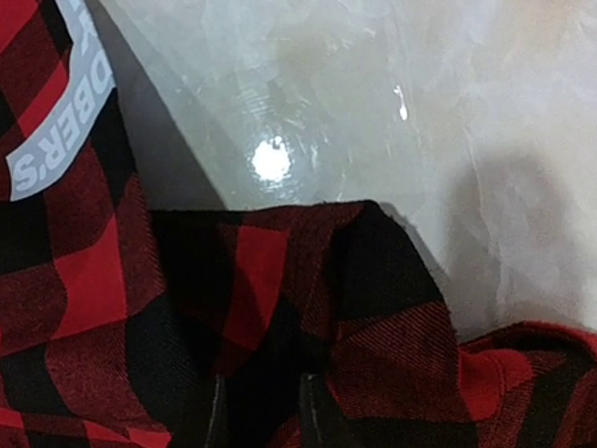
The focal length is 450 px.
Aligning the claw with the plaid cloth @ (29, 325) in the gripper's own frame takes 84 millimetres left and 27 millimetres down.
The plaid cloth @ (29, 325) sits 99 millimetres from the gripper's fingertips.
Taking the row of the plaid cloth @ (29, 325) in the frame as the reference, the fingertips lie below it.
